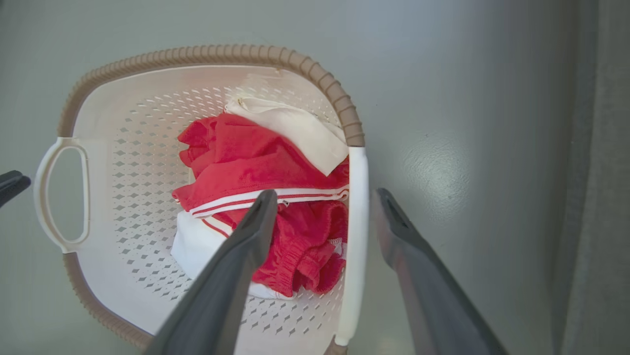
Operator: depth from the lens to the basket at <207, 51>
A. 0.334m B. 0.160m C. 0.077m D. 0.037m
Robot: B
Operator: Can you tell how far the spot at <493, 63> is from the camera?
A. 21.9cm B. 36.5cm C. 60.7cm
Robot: A
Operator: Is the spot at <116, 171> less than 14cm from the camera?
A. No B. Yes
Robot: A
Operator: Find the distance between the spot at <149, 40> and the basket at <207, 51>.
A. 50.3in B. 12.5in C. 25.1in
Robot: B
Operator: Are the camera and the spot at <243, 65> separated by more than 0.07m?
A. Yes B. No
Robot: A
